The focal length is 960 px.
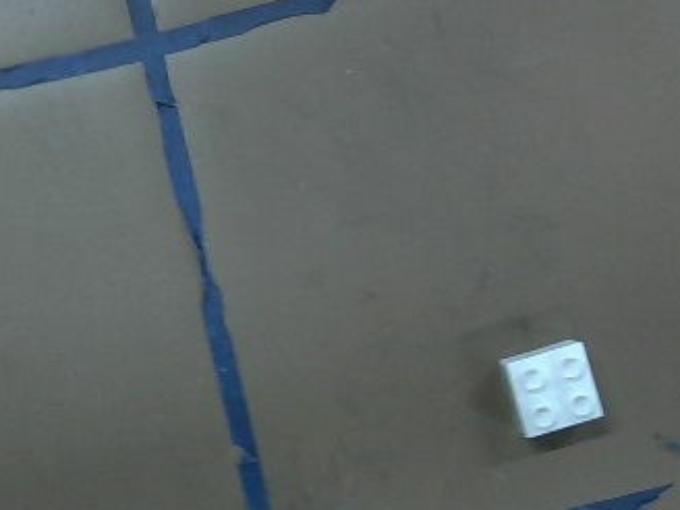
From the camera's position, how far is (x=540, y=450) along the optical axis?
405 millimetres

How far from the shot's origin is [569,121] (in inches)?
16.12

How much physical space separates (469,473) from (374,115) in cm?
15.7

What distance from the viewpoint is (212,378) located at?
1.336 ft

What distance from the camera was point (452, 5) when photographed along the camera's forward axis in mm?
411

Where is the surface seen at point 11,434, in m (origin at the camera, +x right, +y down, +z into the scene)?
(-0.140, 0.077, 0.407)

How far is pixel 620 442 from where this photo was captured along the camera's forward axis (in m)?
0.41

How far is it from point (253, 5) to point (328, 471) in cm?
19.9

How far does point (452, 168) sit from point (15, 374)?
0.20 m

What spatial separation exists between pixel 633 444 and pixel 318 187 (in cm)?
17.2

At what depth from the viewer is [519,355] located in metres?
0.41

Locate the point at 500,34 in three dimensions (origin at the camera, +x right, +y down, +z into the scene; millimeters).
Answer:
(67, -92, 411)

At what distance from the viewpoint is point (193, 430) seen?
0.41 metres

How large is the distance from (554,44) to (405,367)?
5.88 inches

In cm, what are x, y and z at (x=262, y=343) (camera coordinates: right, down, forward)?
(-3.3, 3.7, 40.8)

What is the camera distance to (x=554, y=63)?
0.41 metres

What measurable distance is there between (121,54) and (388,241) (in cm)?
13.7

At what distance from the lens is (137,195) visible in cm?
41.0
